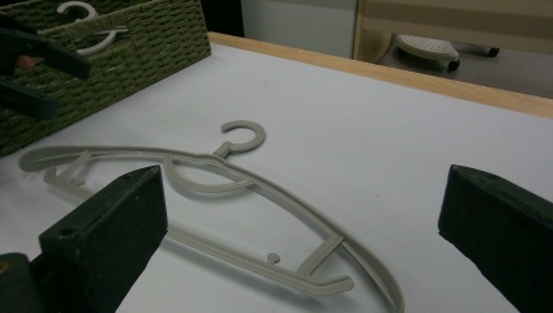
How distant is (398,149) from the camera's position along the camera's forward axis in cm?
31.9

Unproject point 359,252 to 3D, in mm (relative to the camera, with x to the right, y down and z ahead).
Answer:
(64, 73, 216)

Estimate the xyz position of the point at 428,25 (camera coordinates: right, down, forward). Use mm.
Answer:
(681, -585, 1257)

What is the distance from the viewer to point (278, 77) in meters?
0.474

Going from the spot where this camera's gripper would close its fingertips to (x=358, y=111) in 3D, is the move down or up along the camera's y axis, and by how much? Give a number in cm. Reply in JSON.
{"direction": "up", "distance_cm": 6.7}

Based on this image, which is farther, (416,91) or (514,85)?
(514,85)

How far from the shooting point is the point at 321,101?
40.8 centimetres

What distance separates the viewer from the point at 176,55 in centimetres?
50.6

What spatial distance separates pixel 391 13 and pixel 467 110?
3.826 feet

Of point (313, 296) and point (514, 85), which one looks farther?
point (514, 85)

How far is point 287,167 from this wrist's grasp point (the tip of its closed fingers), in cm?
20.0

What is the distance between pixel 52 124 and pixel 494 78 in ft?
6.346

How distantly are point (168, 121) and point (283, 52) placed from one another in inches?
11.81

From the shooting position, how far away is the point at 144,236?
77 mm

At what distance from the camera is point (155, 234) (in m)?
0.083

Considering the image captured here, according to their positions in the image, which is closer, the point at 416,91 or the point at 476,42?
the point at 416,91

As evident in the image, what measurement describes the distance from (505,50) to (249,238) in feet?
7.388

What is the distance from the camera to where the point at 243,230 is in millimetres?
256

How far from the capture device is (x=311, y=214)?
0.835 ft

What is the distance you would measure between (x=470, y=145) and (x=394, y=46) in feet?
6.137

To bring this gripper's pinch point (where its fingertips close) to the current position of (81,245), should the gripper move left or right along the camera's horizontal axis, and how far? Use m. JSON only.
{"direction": "left", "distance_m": 0.048}

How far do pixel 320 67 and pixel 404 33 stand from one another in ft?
3.567

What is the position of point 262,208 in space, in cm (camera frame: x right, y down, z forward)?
(-1.3, 5.0, 27.3)

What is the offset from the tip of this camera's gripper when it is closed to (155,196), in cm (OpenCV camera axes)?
(-4.4, 0.5, -2.9)

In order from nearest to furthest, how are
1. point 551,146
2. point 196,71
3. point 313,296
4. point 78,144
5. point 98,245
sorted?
point 98,245, point 313,296, point 551,146, point 78,144, point 196,71

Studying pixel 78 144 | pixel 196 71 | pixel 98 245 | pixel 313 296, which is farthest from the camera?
pixel 196 71

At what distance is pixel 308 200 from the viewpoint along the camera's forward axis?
0.276 metres
